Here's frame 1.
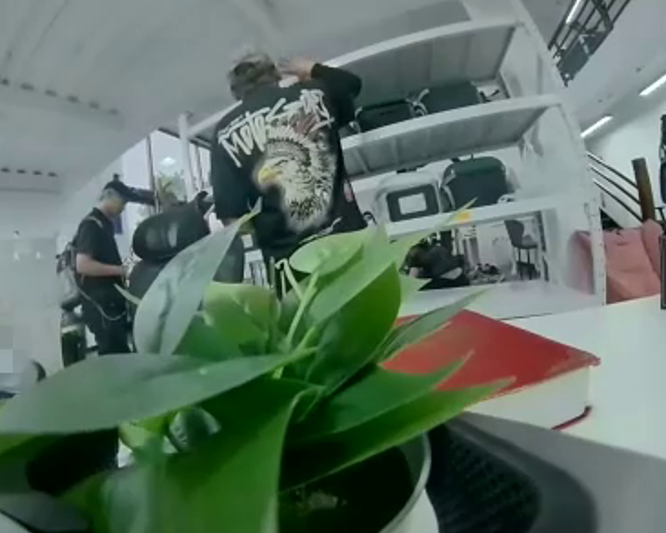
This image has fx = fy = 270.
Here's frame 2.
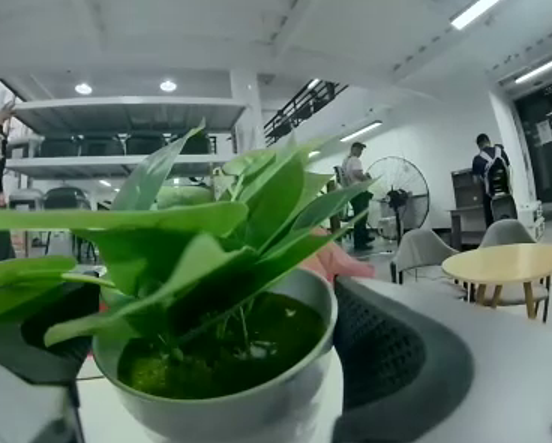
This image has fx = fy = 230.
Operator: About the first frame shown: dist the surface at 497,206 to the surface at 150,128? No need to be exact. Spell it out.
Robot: eleven feet
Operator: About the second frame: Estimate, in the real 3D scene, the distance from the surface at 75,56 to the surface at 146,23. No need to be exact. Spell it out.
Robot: three feet
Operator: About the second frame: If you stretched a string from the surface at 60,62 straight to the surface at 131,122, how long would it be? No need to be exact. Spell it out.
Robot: four feet
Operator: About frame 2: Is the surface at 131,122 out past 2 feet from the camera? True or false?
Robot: true
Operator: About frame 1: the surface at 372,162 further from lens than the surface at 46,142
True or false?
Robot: false
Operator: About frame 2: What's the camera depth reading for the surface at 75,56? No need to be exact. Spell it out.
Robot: four feet
